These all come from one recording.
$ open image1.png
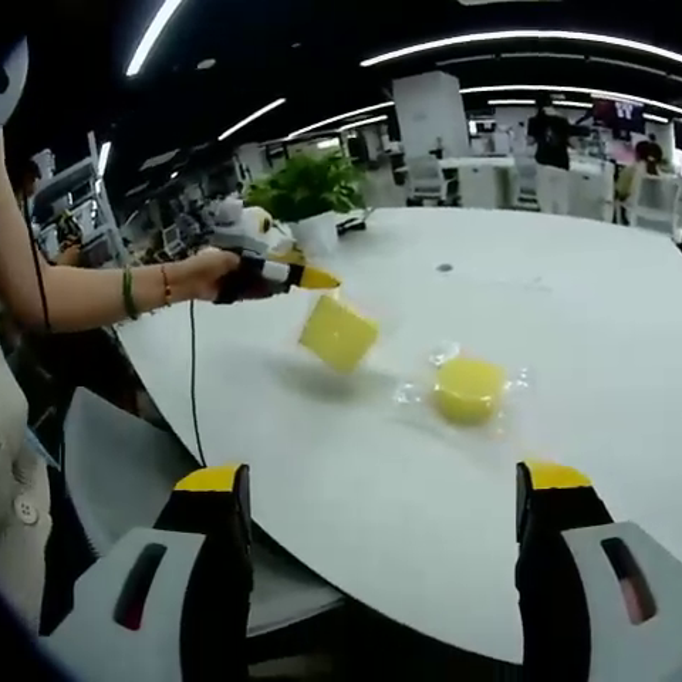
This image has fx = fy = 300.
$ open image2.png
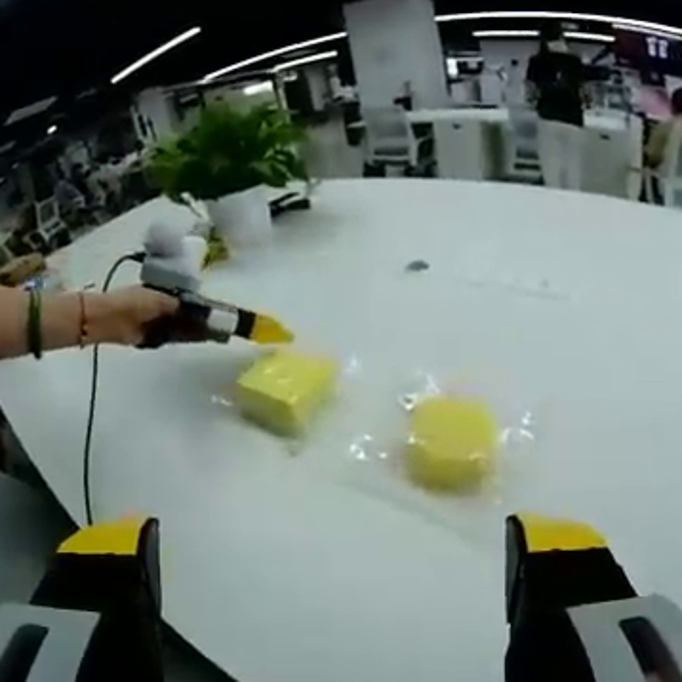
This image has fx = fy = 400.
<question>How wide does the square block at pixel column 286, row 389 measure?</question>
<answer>About 3.7 inches.</answer>
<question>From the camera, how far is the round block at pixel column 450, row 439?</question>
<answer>About 12.2 inches.</answer>
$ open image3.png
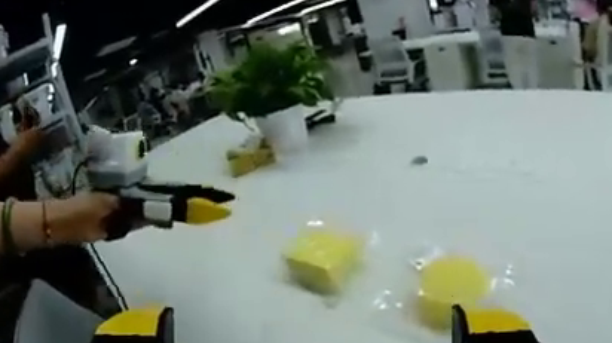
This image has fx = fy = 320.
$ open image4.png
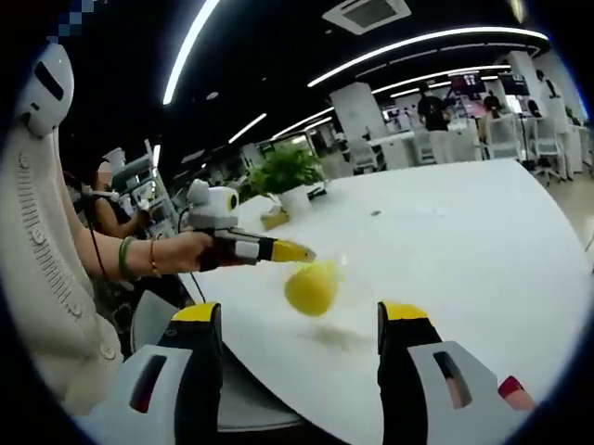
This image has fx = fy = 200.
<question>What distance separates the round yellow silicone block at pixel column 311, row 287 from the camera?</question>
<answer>About 10.7 inches.</answer>
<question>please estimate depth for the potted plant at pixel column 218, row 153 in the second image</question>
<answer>About 29.4 inches.</answer>
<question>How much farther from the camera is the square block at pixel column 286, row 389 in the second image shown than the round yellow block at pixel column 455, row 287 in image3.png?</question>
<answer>4.1 inches.</answer>
